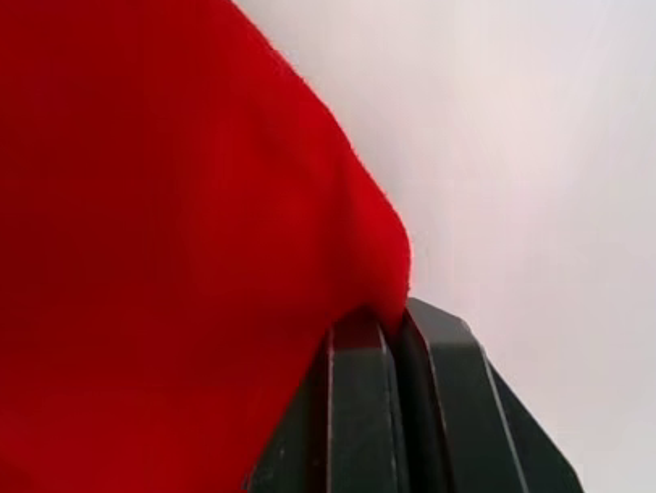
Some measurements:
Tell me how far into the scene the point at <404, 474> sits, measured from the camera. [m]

0.061 metres

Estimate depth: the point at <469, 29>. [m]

0.137 metres

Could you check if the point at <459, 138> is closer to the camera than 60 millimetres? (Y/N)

N

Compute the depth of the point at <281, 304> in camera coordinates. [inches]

3.7 inches

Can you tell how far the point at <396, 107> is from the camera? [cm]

12.8 centimetres

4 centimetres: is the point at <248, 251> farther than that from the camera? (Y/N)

Y

